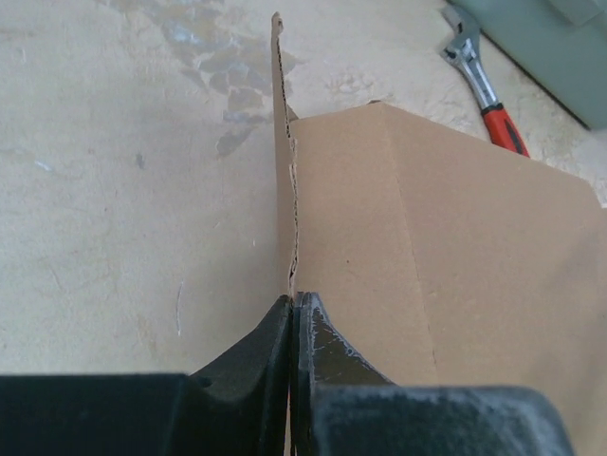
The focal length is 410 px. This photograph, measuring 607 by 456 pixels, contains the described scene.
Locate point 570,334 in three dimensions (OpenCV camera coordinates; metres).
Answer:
(0.172, 0.069, 0.252)

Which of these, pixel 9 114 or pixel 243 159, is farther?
pixel 243 159

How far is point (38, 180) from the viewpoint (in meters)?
0.24

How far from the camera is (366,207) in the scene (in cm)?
20.8

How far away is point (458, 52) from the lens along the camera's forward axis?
0.42m

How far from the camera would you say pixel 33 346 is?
0.726 feet

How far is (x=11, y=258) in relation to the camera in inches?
8.97

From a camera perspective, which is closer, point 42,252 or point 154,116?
point 42,252

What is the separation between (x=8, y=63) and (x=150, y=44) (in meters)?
0.09

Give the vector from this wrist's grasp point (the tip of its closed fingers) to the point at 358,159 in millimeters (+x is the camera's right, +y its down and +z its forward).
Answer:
(30, -62, 69)

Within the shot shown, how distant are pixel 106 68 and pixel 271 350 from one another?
259 mm

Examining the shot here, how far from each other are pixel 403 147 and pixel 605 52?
356 mm

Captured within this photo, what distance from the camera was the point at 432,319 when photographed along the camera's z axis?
0.645 ft

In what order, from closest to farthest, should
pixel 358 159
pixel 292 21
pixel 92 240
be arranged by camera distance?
pixel 358 159 → pixel 92 240 → pixel 292 21

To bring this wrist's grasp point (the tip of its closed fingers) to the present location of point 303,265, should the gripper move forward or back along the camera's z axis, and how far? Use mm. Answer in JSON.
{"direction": "forward", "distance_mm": 48}

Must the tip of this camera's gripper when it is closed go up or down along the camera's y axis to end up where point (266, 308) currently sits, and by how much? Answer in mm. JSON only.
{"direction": "down", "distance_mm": 29}

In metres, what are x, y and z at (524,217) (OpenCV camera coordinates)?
(0.149, -0.007, 0.266)

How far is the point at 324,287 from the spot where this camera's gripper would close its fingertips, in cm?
4.6

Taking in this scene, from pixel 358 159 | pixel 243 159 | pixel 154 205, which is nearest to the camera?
pixel 358 159

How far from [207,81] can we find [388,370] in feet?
0.79

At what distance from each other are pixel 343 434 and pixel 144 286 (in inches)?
9.53

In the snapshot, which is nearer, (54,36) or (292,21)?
(54,36)

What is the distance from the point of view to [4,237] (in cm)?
22.9

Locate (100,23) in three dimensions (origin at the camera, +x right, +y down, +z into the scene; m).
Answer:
(-0.139, -0.140, 0.284)

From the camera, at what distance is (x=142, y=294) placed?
250mm

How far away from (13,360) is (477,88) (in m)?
0.45

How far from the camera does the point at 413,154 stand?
229 millimetres
